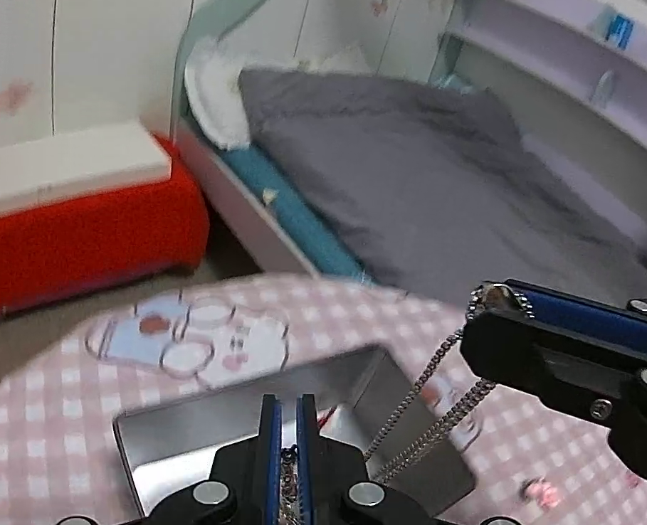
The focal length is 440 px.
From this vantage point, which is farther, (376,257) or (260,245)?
(260,245)

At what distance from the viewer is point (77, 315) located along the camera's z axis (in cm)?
105.3

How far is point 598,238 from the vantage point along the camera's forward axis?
1.057 metres

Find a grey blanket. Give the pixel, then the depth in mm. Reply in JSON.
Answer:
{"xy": [428, 180], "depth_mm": 1029}

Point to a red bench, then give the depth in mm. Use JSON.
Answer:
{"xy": [57, 230], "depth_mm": 894}

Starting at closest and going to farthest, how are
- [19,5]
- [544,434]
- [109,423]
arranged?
[109,423] → [544,434] → [19,5]

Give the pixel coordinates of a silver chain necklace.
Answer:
[460, 410]

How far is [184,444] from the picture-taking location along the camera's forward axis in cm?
20.2

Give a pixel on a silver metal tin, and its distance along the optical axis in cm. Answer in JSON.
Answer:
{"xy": [171, 450], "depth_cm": 20.1}

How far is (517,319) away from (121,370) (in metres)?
0.231

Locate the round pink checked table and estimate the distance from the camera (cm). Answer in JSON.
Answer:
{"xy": [57, 429], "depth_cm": 20.2}

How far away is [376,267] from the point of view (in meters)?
0.813

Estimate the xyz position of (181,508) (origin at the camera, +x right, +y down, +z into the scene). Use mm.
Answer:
(-25, 45, 68)

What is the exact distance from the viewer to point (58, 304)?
1.059 m

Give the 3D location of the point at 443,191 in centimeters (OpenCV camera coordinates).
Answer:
(28.7, -17.2, 101.4)

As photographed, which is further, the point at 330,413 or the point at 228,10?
the point at 228,10

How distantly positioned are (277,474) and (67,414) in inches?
7.52

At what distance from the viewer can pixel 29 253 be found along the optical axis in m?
0.872

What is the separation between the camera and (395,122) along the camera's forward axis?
123.6 centimetres

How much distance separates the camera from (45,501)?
0.551 feet

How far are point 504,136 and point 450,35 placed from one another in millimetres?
583

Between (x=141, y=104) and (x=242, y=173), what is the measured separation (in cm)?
47.3
